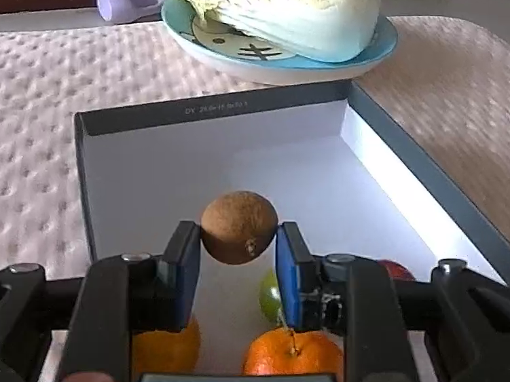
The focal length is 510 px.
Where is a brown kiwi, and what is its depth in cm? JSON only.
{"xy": [238, 222], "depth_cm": 15.5}
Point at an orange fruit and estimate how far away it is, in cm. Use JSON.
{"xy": [155, 350], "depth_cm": 16.7}
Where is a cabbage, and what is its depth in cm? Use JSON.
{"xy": [316, 7], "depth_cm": 37.7}
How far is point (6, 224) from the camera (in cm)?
24.8
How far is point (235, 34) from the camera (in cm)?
45.0
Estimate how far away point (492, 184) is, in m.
0.303
